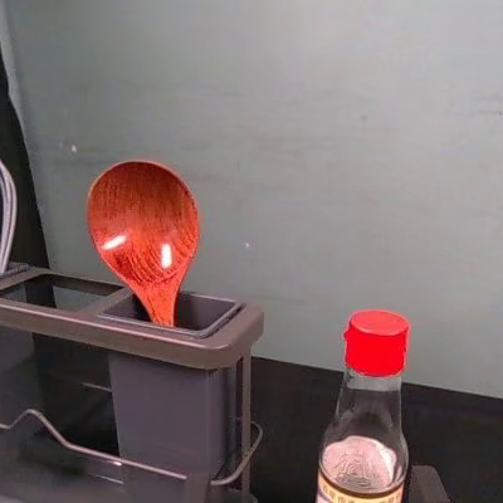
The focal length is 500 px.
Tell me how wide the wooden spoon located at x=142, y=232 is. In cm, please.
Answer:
The wooden spoon located at x=142, y=232: about 5.7 cm.
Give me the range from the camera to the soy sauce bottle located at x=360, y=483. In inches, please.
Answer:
Somewhere near 9.6 in.
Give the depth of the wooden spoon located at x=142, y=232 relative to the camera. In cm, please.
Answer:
Looks like 27.9 cm.
